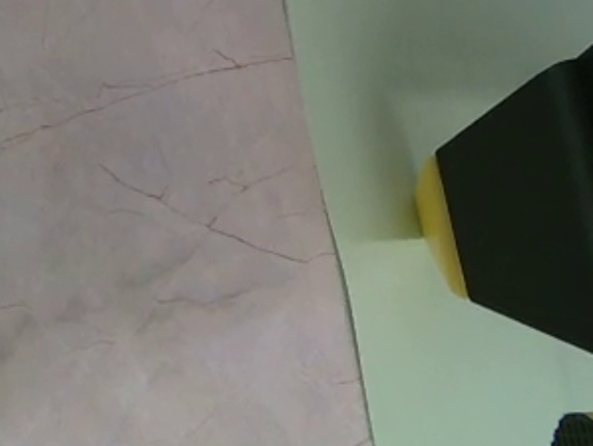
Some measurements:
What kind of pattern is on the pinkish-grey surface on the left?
Marble-like, with thin reddish-brown veins

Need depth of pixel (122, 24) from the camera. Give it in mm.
165

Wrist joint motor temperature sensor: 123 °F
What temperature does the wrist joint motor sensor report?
123 °F

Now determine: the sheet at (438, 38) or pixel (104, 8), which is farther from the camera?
sheet at (438, 38)

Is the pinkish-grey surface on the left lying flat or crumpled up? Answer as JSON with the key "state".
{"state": "flat"}

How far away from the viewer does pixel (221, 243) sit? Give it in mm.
181

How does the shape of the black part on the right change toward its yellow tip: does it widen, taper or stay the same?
It tapers

